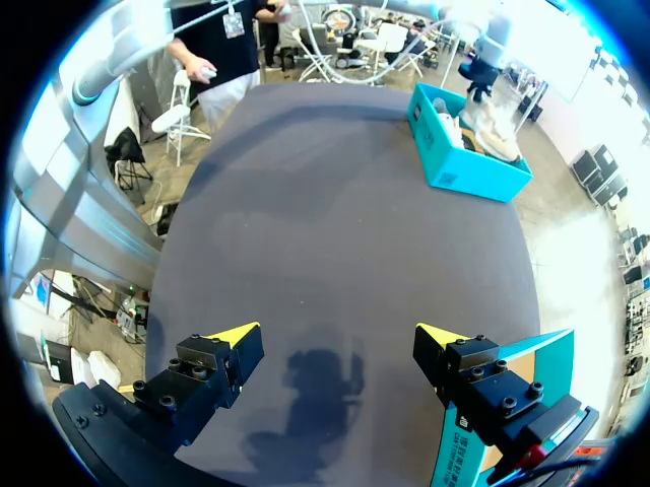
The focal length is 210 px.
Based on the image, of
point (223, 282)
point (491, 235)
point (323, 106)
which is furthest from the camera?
point (323, 106)

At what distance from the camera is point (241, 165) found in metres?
0.49

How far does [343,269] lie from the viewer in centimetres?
39.8

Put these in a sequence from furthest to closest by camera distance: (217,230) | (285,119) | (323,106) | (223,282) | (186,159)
(186,159) → (323,106) → (285,119) → (217,230) → (223,282)

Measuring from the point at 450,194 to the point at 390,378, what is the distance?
457 millimetres

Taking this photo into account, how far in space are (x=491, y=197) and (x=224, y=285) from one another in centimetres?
71.0

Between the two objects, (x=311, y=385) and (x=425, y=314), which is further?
(x=425, y=314)

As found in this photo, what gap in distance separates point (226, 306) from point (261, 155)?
39.0 cm

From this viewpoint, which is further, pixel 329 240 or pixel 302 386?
pixel 329 240

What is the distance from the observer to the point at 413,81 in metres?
2.52

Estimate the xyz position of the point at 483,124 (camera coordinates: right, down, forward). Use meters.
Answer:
(0.406, -0.352, 0.421)

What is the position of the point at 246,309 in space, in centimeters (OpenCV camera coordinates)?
(-17.0, 11.1, 35.4)

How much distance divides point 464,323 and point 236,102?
1.13 m

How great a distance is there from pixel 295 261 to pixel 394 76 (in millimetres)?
3647

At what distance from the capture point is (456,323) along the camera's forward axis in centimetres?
36.5

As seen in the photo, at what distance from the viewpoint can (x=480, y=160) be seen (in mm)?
382

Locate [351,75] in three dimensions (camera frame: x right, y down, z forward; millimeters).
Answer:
(181, -2518, 2337)

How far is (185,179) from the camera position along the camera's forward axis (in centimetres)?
141.3

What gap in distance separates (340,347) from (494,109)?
712 mm

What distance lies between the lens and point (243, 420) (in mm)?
267

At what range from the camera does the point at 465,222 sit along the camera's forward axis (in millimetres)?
461

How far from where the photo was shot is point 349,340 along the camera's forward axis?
0.35 meters

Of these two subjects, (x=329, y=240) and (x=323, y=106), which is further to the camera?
(x=323, y=106)
